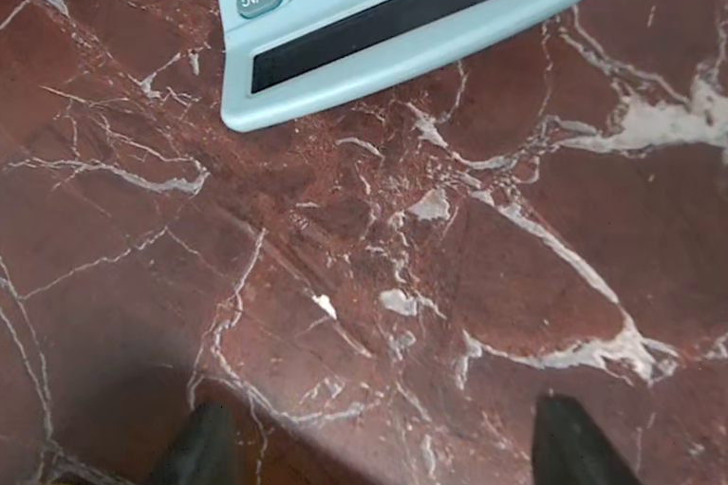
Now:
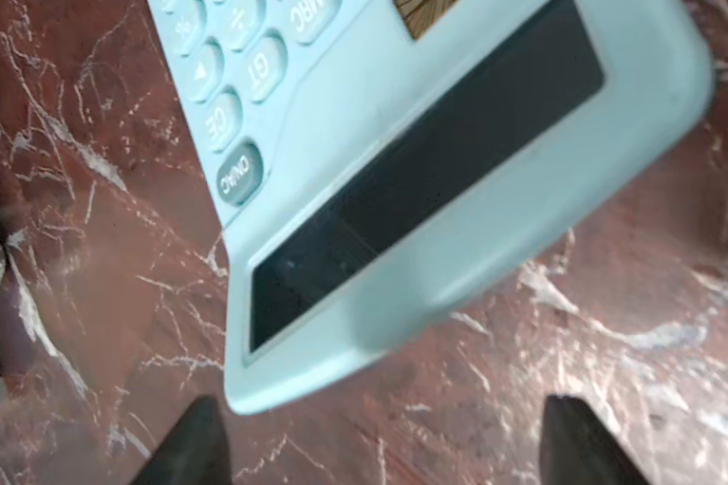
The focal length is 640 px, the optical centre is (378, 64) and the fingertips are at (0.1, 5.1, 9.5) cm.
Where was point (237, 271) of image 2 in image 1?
[237, 58]
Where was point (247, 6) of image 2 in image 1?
out of view
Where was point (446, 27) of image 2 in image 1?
out of view
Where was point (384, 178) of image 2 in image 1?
[380, 14]
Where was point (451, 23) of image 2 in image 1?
out of view
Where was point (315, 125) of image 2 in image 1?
out of view
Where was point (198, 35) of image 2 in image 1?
out of view
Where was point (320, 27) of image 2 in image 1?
out of view
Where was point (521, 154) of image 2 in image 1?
[485, 2]
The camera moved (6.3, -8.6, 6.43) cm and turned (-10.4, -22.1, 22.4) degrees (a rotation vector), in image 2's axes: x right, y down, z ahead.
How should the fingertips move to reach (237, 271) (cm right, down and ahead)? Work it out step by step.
Match in image 1: (237, 58)
Lens distortion: small
With the camera's turn undone = (237, 58) rotated by (10.4, 22.1, -22.4) degrees = (467, -51)
Parallax in y = -51 − 271 = -322 px
Pixels from centre = -51 − 64 = -115 px
Depth = (focal length × move down − pixels from centre × move ahead) / parallax = (640 × (-8.6) − (-115) × 6.43) / (-322) = (-5504 − (-739.45)) / (-322) = -4764.55 / (-322) = 14.8 cm
Right of the camera ≈ -3.3 cm
Down from the camera ≈ 4.5 cm
Offset = (right, down, depth) − fingertips = (-3.3, 4.5, 14.8) − (0.1, 5.1, 9.5) = (-3.4, -0.6, 5.3) cm
If I closed now, would that point be between the fingertips? no
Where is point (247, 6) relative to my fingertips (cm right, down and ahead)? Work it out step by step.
Match in image 1: out of view, so can't triangulate
Depth ≈ 15.1 cm
Right of the camera = (x − centre x) × depth / focal length = (247 − 378) × 15.1 / 640 = -3.1 cm
Down from the camera = (y − centre y) × depth / focal length = (6 − 64) × 15.1 / 640 = -1.4 cm
Offset = (right, down, depth) − fingertips = (-3.1, -1.4, 15.1) − (0.1, 5.1, 9.5) = (-3.2, -6.5, 5.6) cm
If I closed now, would that point be between the fingertips? no
